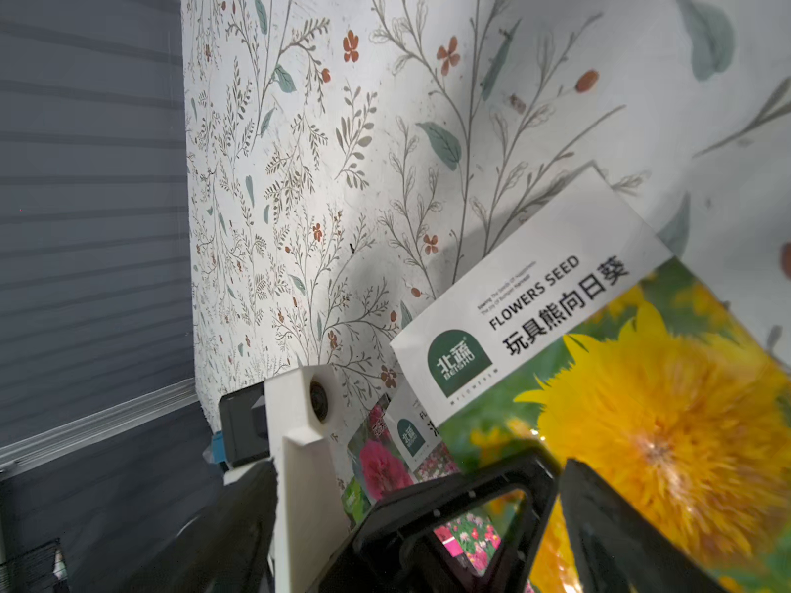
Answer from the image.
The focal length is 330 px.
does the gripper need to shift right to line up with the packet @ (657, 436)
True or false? true
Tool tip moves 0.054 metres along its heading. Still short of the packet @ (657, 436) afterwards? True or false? false
